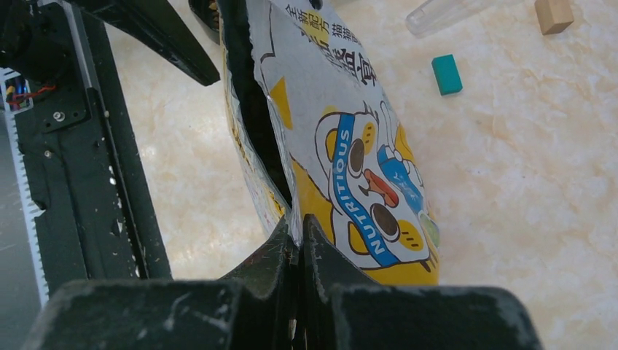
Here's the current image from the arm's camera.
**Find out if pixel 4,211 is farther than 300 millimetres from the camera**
Yes

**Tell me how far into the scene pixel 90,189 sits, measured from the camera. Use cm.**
About 42.1 centimetres

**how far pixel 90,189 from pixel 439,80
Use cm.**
About 48.8 centimetres

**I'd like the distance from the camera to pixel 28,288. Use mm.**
About 400 millimetres

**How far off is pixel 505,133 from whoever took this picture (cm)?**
About 40.3 centimetres

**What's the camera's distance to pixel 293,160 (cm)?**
About 13.4 centimetres

